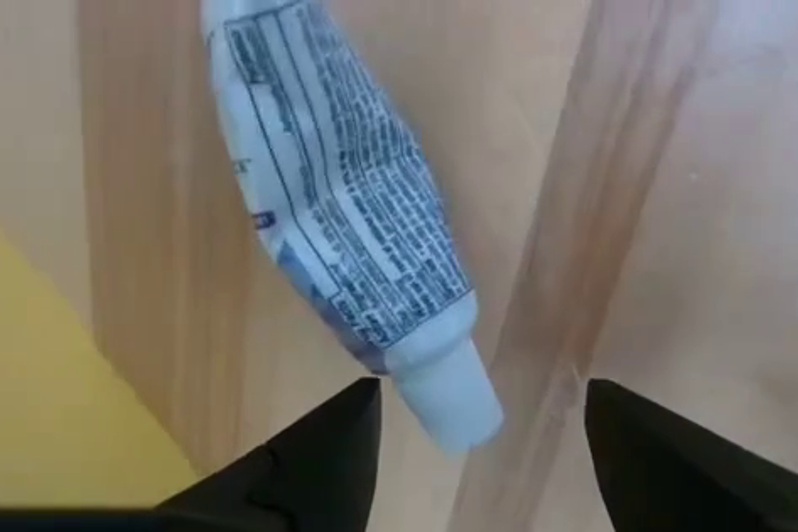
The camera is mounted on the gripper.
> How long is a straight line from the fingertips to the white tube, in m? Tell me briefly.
Around 0.048 meters to the white tube.
